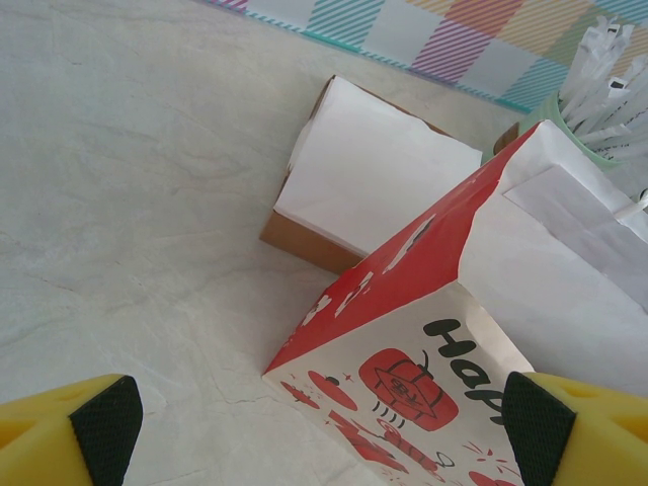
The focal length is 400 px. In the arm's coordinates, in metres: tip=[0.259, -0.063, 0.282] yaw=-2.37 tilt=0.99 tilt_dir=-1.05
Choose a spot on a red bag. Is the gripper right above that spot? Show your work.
Red bag: at (405, 354)
Where the gripper would land: (199, 436)
Gap right in the picture ≈ 0.057 m
Gap up in the picture ≈ 0.024 m
Picture right, in the arm's axes = (cos(yaw), sin(yaw)) = (cos(-2.37), sin(-2.37)) = (-0.717, -0.697)
Picture up, in the arm's axes = (-sin(yaw), cos(yaw)) = (0.697, -0.717)
Move = gap right * picture right + gap up * picture up = 0.057 * (-0.717, -0.697) + 0.024 * (0.697, -0.717) = (-0.024, -0.057) m
Target = tip + move = (0.259, -0.063) + (-0.024, -0.057) = (0.235, -0.120) m
Distance to move = sqrt((-0.024)^2 + (-0.057)^2) = 0.062 m
Lined up (within 0.02 m)? 0.062 >= 0.02, so no
